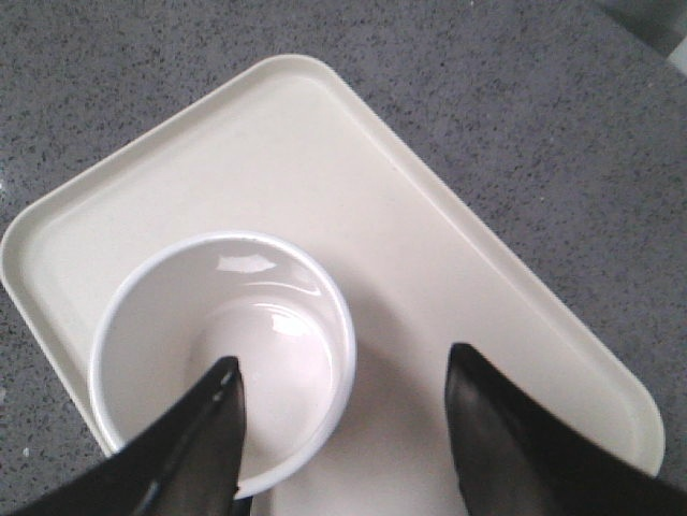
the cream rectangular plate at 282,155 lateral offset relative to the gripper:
left: 3.9 centimeters
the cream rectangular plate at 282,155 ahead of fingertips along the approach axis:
22.0 centimeters
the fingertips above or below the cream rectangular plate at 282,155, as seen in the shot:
below
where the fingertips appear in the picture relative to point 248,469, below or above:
above
